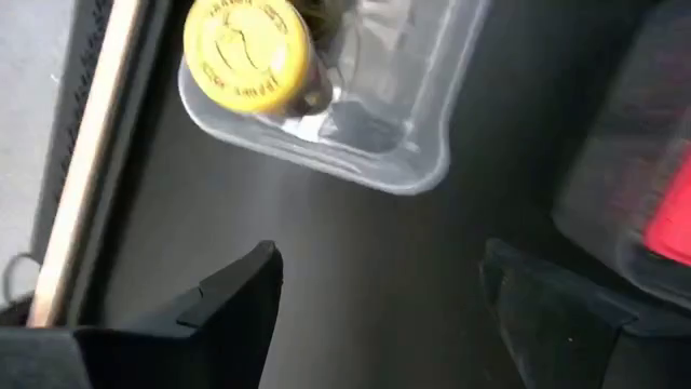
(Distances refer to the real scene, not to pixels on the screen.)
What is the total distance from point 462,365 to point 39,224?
34.5cm

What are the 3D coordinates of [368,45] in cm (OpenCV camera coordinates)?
(1.4, -10.4, 23.7)

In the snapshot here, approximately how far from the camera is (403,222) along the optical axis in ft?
0.853

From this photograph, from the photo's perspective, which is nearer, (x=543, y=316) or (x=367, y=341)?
(x=543, y=316)

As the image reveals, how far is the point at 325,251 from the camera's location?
264 millimetres

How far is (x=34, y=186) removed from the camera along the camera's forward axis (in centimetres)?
25.5

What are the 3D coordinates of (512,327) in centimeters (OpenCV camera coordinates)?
(4.2, 3.3, 8.8)

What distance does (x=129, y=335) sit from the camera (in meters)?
0.042

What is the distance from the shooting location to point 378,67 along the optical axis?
9.44 inches

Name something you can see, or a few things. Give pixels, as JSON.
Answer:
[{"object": "yellow cap", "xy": [245, 54]}]

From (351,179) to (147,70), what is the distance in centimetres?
15.6

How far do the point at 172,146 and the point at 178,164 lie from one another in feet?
0.045

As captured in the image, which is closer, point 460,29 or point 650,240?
point 650,240

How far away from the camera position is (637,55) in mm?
238

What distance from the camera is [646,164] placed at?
25.1cm

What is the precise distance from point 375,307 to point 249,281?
0.690 ft

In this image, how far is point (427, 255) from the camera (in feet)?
0.868

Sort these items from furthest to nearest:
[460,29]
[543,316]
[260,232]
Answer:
[260,232] > [460,29] > [543,316]
